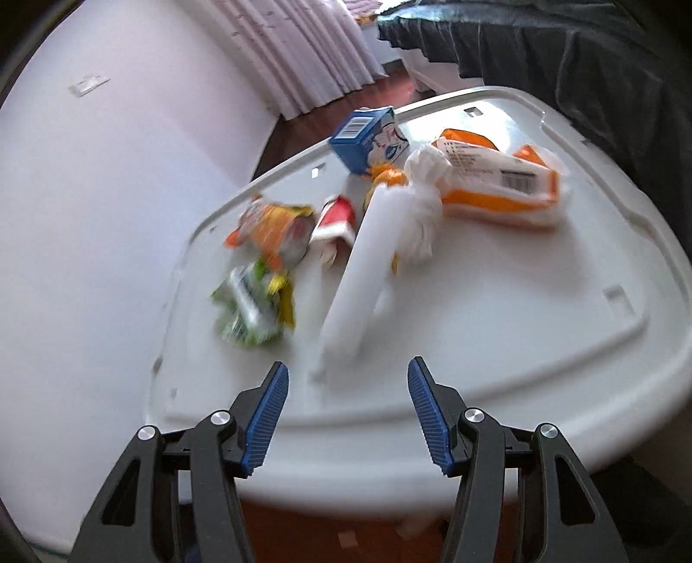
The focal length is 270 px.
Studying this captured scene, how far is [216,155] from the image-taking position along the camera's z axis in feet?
3.128

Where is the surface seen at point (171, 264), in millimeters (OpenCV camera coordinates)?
(-536, -108, 670)

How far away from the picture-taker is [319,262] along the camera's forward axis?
25.0cm

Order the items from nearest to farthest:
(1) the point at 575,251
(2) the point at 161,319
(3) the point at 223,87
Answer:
(1) the point at 575,251 < (2) the point at 161,319 < (3) the point at 223,87

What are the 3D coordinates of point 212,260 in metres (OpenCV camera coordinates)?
(-0.208, -0.060, 0.365)

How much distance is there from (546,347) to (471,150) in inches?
5.93

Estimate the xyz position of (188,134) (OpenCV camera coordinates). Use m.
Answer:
(-0.664, -0.685, 0.790)

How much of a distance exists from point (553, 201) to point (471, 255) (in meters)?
0.076

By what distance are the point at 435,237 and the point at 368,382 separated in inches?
4.83

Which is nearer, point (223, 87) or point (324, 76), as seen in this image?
point (223, 87)

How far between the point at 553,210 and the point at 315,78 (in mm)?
1960

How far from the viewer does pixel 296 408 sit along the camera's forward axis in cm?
18.7

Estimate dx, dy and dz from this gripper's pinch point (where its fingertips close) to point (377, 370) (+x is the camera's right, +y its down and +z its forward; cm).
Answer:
(1.8, 1.1, 4.5)

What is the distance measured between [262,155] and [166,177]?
2.477 ft

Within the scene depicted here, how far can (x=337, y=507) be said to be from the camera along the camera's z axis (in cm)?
13.5

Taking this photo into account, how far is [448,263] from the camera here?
0.186 m

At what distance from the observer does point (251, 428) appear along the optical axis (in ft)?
0.236

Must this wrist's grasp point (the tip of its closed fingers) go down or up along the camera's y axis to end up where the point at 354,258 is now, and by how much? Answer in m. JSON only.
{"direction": "up", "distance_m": 0.063}

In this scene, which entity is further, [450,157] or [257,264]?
[257,264]

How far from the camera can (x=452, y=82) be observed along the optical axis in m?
0.598

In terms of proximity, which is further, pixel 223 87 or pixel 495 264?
pixel 223 87

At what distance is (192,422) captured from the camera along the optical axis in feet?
0.765

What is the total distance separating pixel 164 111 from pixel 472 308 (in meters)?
1.219

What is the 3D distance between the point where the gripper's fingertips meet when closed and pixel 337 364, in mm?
62

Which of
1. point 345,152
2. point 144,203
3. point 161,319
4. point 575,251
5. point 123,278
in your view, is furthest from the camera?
point 144,203

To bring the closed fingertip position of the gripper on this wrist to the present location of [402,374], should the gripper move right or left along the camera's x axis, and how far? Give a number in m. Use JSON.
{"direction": "right", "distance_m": 0.033}

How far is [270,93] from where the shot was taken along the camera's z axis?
1.450 meters
